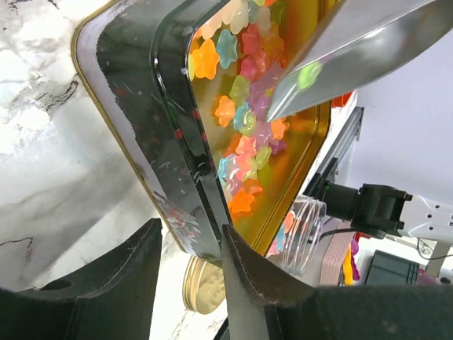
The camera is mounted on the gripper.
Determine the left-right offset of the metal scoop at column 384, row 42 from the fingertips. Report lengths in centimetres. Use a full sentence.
I need to move sideways to line up with the metal scoop at column 384, row 42, and the move is 13.6 cm right.

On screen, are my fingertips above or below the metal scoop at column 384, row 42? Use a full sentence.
The fingertips appear below the metal scoop at column 384, row 42 in the photo.

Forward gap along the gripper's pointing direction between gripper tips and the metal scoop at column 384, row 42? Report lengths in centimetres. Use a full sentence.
For the fingertips to be even with the metal scoop at column 384, row 42, the arm must advance 14.1 cm.

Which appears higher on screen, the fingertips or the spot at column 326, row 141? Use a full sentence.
The spot at column 326, row 141 is higher in the picture.

